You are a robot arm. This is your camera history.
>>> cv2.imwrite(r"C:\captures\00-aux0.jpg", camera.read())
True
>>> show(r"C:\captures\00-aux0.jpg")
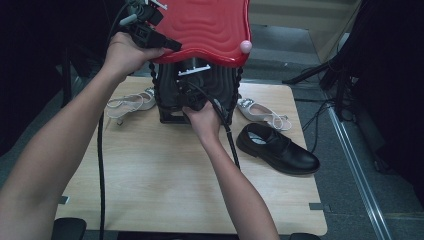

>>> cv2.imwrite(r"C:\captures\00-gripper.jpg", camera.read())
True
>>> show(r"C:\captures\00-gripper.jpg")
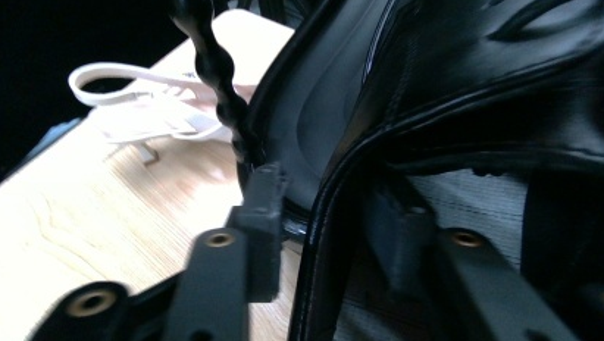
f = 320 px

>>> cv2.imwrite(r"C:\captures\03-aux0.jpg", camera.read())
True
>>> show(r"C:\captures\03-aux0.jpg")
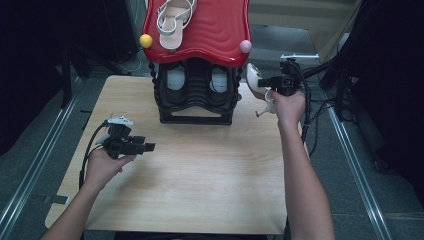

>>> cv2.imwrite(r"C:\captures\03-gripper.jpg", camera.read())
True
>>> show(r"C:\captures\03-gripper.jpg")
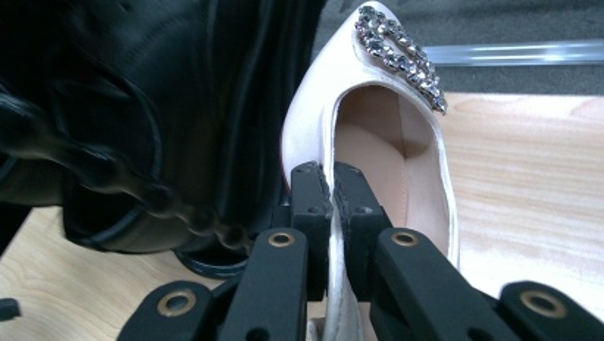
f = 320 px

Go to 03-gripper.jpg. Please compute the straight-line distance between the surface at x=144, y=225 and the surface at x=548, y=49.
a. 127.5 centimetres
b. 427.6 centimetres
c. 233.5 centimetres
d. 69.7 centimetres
a
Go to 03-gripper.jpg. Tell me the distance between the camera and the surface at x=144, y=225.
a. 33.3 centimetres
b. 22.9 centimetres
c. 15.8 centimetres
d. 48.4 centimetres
c
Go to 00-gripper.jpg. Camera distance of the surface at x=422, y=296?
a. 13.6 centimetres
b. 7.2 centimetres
b
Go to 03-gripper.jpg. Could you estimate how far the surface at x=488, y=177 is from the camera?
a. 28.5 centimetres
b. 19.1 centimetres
a
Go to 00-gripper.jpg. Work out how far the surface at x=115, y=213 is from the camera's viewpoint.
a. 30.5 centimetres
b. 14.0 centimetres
a
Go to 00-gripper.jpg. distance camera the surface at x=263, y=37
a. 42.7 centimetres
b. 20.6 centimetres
a
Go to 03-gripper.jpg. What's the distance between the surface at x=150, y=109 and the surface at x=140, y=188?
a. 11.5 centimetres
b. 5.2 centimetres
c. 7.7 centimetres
b
